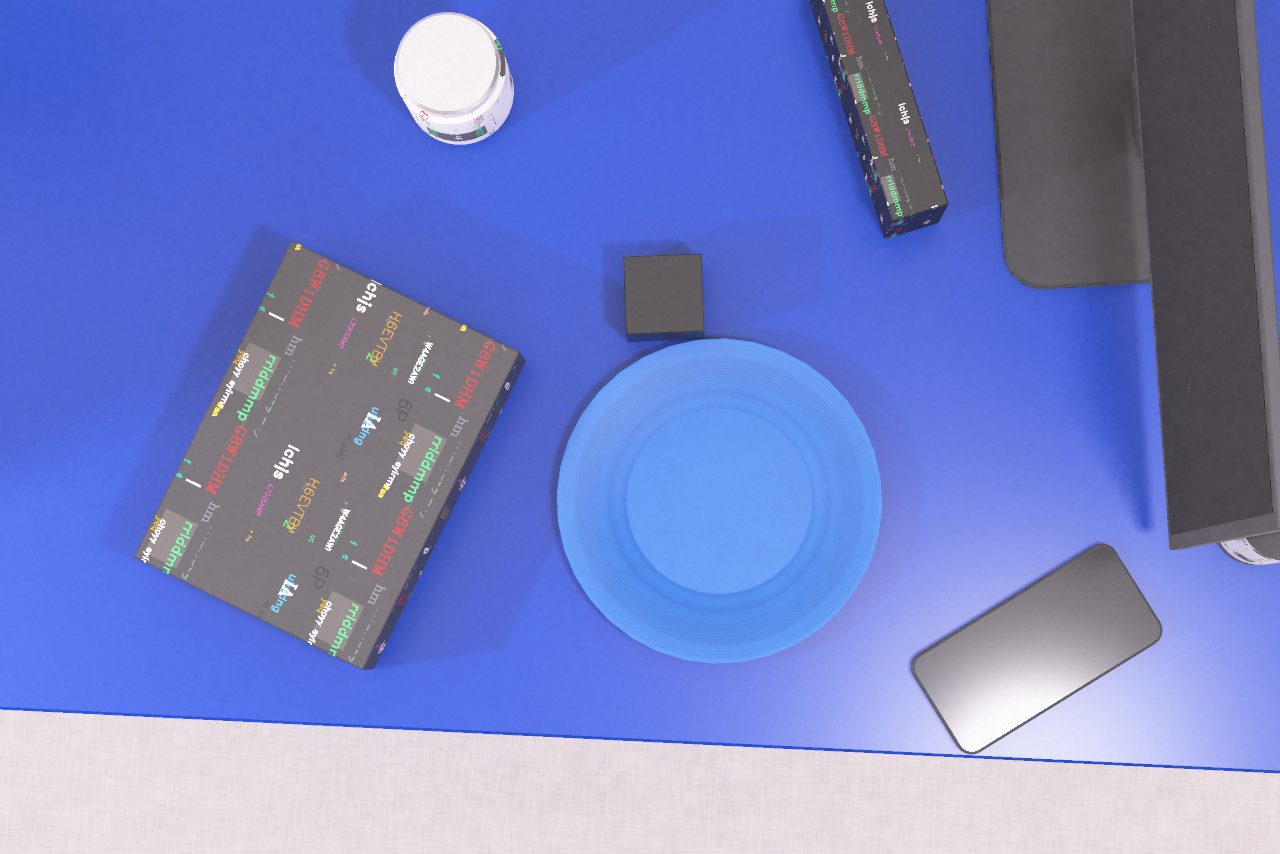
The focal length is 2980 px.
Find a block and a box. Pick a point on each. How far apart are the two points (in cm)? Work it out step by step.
Block: at (663, 297), depth ~ 191.2 cm
Box: at (331, 457), depth ~ 189.3 cm
Gap in the image plane ~ 23.4 cm
Depth gap = 191.2 - 189.3 = 1.9 cm
Distance = sqrt(gap in the image plane**2 + depth gap**2) = sqrt(23.4**2 + 1.9**2) = 23.5 cm
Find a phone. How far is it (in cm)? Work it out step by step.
Position in the image: (1036, 649)
Edges: (935, 711), (1137, 586)
Span in the image = sqrt((1137 - 935)**2 + (711 - 586)**2) = 238 px
True span ~ 15.4 cm
Distance from the camera = focal length * true span / span in the image = 2980 * 15.4 / 238 = 192.8 cm
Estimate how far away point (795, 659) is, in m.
1.944
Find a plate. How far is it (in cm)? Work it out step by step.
Position in the image: (719, 501)
Edges: (557, 501), (881, 501)
Span in the image = 881 - 557 = 324 px
True span ~ 21.0 cm
Distance from the camera = focal length * true span / span in the image = 2980 * 21.0 / 324 = 193.1 cm
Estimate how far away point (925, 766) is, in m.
2.870
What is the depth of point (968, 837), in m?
2.864
